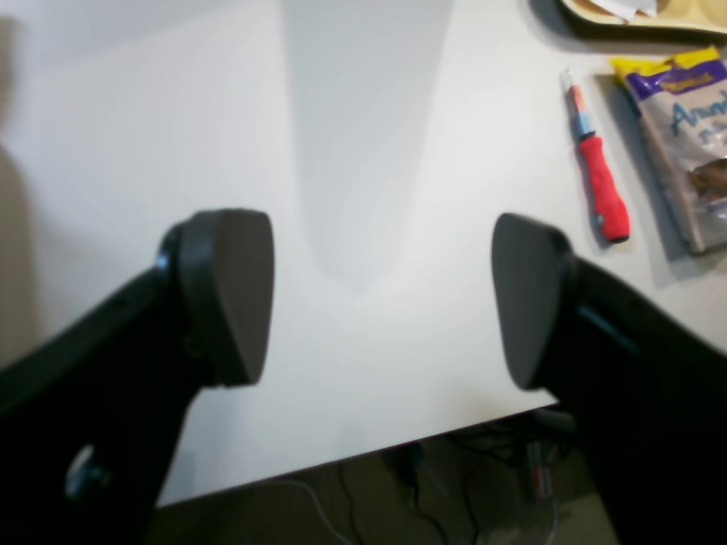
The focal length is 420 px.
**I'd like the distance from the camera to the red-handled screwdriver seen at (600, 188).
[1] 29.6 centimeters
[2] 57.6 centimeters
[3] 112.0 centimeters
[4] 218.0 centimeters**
1

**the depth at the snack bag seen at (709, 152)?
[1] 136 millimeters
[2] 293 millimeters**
2

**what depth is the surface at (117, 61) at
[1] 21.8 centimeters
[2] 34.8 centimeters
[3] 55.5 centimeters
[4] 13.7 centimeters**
1

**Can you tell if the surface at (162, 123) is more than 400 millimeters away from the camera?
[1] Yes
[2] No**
2

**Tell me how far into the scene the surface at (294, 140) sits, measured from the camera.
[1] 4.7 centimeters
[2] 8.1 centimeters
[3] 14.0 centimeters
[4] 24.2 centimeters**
4

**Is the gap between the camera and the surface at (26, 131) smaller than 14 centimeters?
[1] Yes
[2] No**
2

